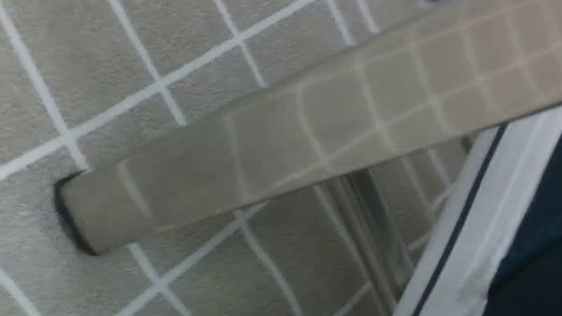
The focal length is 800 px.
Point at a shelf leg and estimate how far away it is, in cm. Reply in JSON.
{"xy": [329, 124], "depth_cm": 13.9}
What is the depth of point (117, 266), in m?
0.220
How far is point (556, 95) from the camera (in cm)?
11.4
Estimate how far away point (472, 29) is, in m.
0.117
